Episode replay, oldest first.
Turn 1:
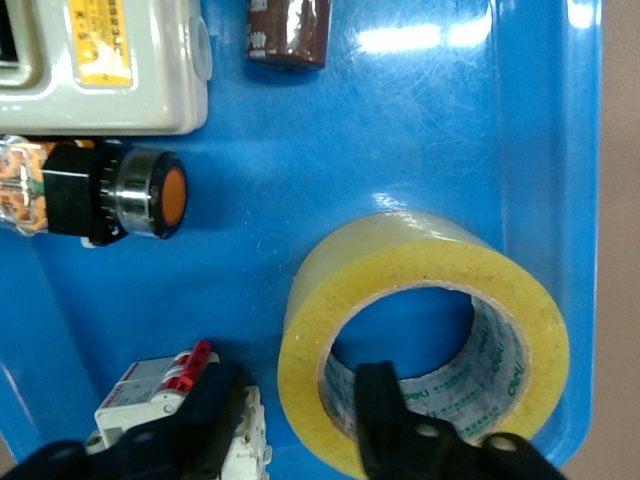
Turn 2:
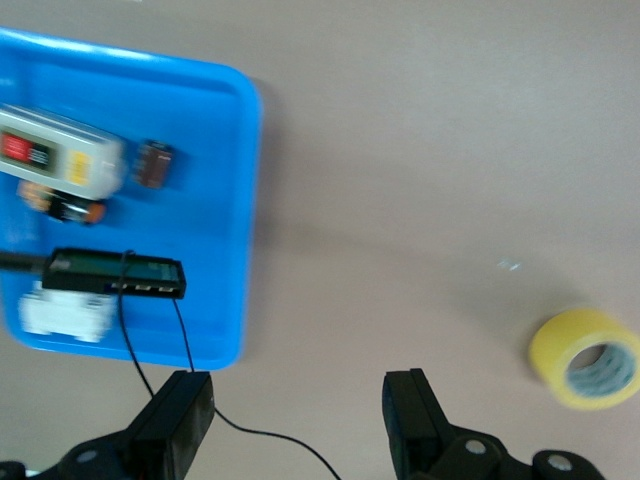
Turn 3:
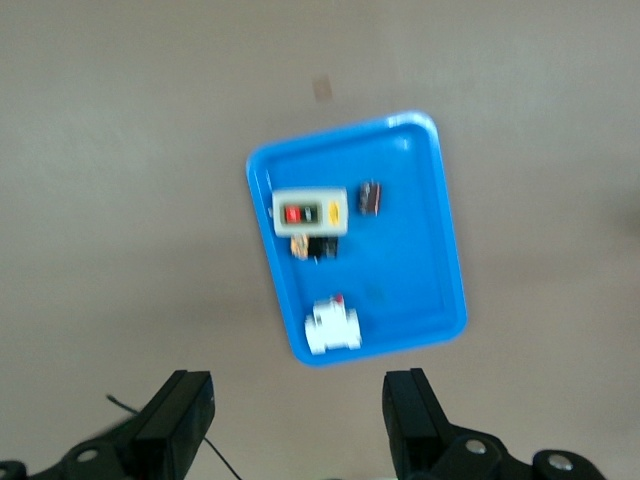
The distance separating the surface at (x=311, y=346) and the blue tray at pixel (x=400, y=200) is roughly 249 mm.
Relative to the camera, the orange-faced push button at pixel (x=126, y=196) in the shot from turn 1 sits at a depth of 139 mm.
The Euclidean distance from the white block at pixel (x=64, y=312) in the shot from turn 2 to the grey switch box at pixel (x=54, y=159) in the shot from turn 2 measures 172 mm.
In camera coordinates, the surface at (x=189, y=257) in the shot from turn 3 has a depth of 589 mm.
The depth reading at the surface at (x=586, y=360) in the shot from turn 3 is 607 mm.
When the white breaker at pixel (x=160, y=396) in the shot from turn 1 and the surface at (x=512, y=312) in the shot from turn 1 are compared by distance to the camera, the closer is the surface at (x=512, y=312) in the shot from turn 1.
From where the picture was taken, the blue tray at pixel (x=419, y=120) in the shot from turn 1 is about 165 mm away.
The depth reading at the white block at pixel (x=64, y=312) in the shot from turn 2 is 420 mm.
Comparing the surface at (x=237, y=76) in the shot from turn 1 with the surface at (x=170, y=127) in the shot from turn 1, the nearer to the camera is the surface at (x=170, y=127) in the shot from turn 1.
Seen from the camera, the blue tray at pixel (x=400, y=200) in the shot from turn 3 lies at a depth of 561 mm.
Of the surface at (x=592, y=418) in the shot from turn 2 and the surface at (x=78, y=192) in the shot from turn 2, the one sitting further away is the surface at (x=592, y=418) in the shot from turn 2.
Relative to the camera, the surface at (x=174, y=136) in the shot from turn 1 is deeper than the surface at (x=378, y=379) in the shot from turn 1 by 35 mm.
